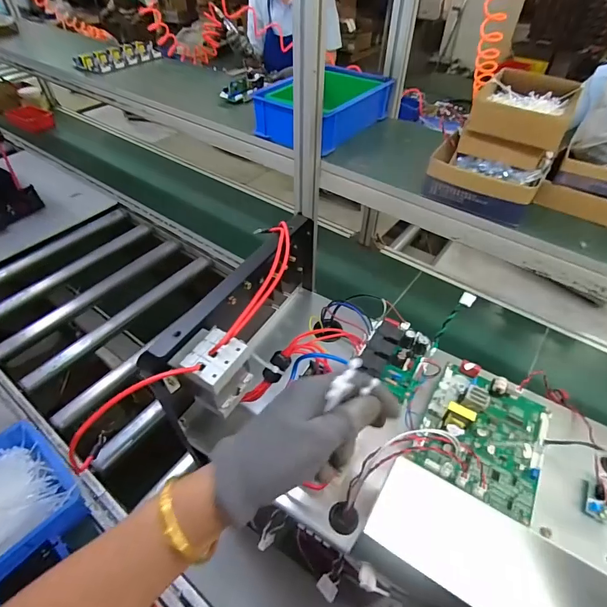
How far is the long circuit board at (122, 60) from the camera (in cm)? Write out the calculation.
Endpoints: (76, 69), (154, 47)
True size ≈ 26.0 cm
Size in the image = √((154 - 76)² + (69 - 47)²) = 81 px
Focal length ≈ 380 px
Distance = focal length · true size / size in the image = 380 · 26.0 / 81 = 122.0 cm
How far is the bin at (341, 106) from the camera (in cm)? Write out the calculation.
Endpoints: (253, 109), (387, 109)
True size ≈ 30.2 cm
Size in the image = 387 - 253 = 134 px
Distance = focal length · true size / size in the image = 380 · 30.2 / 134 = 85.6 cm
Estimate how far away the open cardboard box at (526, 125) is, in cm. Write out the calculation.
Endpoints: (472, 103), (569, 128)
True size ≈ 17.2 cm
Size in the image = √((569 - 472)² + (128 - 103)²) = 100 px
Distance = focal length · true size / size in the image = 380 · 17.2 / 100 = 65.4 cm
